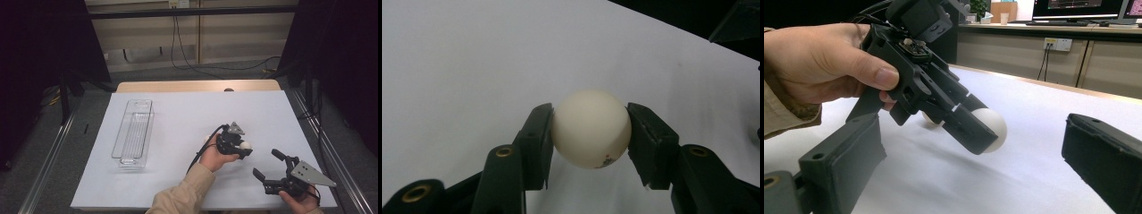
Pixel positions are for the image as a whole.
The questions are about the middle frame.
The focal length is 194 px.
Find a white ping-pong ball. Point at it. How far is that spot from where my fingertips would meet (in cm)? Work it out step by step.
Where the fingertips would meet: at (588, 118), depth: about 11.2 cm
White ping-pong ball: at (591, 129), depth: about 6.8 cm
Forward = object depth - fingertip depth = 6.8 - 11.2 = -4.4 cm
Right of the fingertips: about -0.3 cm
Down from the fingertips: about 0.1 cm
Total distance = sqrt(forward^2 + right^2 + down^2) = sqrt((-4.4)^2 + (-0.3)^2 + 0.1^2) = 4.4 cm
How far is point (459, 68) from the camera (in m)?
0.17
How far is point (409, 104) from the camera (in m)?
0.14
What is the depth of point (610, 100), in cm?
7.6
